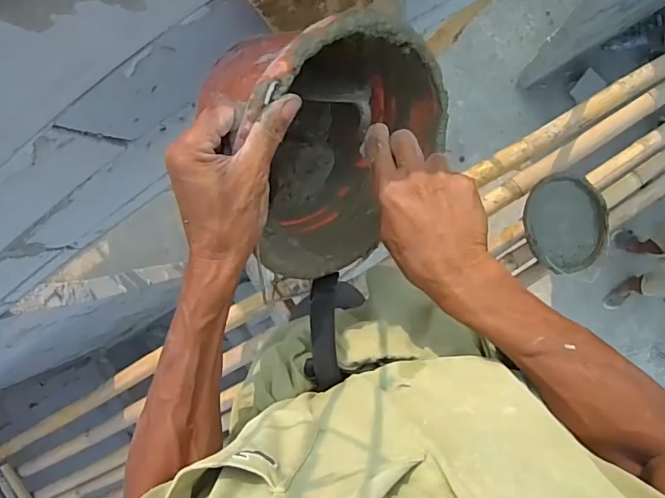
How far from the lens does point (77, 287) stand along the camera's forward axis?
149.3 centimetres

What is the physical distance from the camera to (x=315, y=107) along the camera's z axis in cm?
56.9

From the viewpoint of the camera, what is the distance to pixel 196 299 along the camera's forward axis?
37.2 centimetres

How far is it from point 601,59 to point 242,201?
3057 mm

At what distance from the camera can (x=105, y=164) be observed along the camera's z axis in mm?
688

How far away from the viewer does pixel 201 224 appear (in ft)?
1.175

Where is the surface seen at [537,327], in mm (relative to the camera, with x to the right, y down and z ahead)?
(156, 62, 379)

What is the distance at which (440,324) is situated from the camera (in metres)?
0.506

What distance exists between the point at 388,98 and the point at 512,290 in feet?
0.826

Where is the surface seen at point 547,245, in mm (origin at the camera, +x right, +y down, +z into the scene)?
(534, -4, 1234)

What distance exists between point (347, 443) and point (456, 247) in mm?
171

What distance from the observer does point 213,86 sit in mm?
438

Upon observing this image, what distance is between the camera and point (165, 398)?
38.0 centimetres

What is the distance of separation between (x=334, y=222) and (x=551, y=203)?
0.868m

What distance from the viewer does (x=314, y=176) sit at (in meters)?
0.566

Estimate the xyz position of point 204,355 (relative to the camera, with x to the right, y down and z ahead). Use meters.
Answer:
(-0.096, 0.080, 0.383)
